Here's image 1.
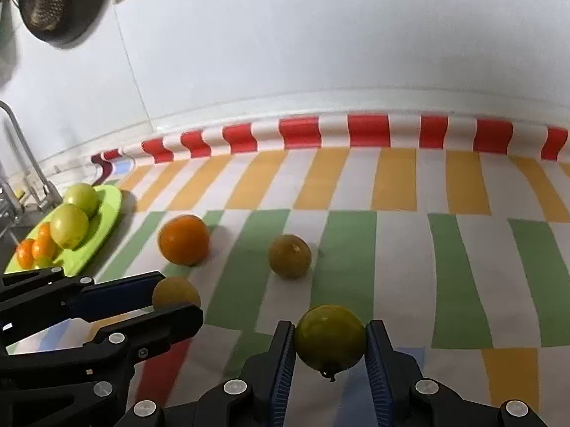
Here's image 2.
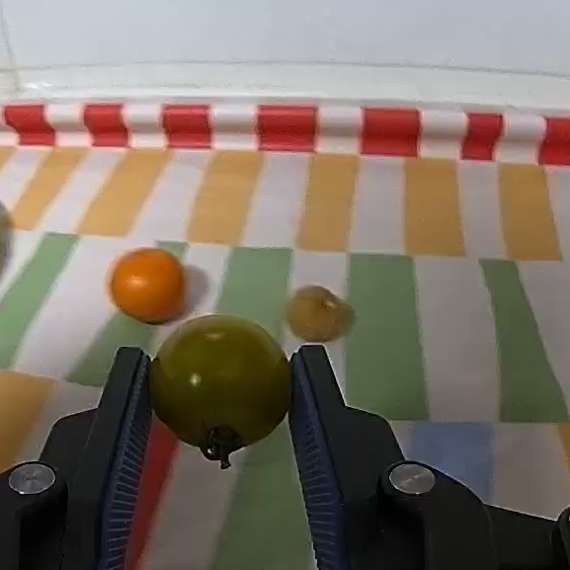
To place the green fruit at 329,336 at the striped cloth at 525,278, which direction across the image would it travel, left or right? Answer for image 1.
Right.
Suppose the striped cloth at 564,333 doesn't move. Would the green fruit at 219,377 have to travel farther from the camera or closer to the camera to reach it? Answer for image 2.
Farther.
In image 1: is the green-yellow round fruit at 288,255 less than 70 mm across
Yes.
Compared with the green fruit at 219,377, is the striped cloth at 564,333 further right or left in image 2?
Right.
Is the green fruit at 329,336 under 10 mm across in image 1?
No.
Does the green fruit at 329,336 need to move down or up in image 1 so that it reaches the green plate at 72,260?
Up.
